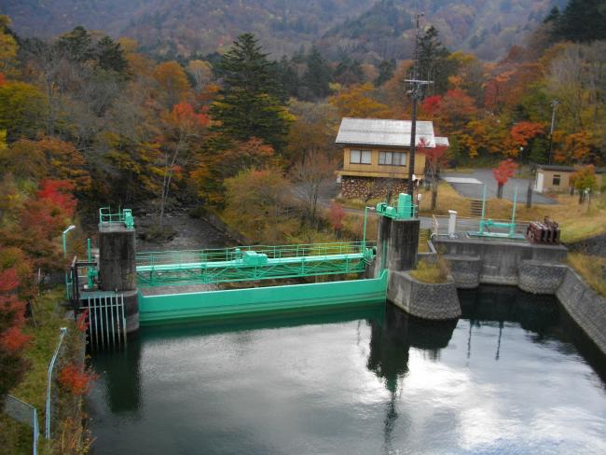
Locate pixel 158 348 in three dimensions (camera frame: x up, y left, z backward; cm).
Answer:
(-408, 487, -1884)

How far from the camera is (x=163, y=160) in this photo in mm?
35094

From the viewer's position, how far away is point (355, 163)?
3406cm

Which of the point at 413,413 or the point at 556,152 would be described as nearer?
the point at 413,413

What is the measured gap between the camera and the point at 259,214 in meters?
29.2

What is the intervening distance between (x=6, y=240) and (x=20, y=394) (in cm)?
509

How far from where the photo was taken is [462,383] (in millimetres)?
17125

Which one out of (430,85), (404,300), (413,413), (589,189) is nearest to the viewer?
(413,413)

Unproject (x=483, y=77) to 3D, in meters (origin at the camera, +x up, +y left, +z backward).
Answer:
(15.01, -18.10, -55.94)

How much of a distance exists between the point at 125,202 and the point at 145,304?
66.4 feet

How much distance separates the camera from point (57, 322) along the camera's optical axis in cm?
1581

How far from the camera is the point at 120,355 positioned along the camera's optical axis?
18219 mm

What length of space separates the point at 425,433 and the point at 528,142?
34.8m

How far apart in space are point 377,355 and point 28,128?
2261 centimetres

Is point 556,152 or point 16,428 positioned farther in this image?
point 556,152

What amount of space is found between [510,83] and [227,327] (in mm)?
40429

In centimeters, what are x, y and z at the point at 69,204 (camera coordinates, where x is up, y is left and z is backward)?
(97, 995, -2377)

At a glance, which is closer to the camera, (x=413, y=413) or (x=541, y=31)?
(x=413, y=413)

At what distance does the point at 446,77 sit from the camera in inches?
2100

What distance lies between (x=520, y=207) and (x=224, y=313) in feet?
59.2

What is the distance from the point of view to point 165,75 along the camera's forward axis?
53.3 m

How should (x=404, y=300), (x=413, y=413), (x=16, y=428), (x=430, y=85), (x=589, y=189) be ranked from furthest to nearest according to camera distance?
(x=430, y=85) > (x=589, y=189) > (x=404, y=300) > (x=413, y=413) > (x=16, y=428)

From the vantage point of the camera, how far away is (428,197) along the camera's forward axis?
32250 mm
